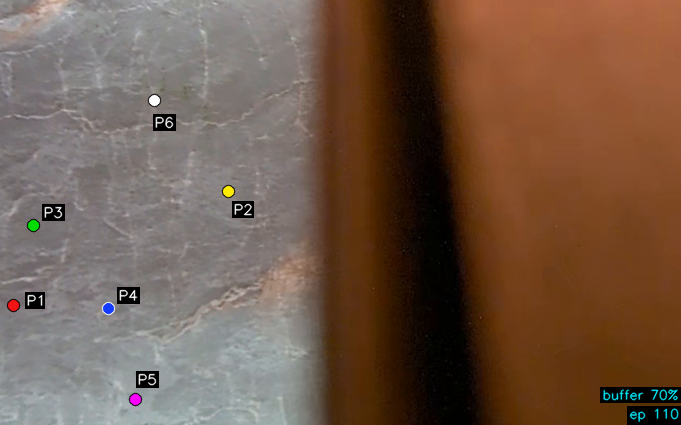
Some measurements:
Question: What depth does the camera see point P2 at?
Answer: 18.9cm

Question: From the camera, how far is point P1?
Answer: 19.5cm

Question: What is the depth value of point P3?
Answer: 19.6cm

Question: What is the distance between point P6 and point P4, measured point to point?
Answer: 5.8cm

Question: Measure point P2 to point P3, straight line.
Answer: 5.4cm

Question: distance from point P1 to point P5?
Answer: 4.3cm

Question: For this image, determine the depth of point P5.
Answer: 18.8cm

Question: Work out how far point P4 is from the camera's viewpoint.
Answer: 19.1cm

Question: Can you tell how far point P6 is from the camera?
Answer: 19.4cm

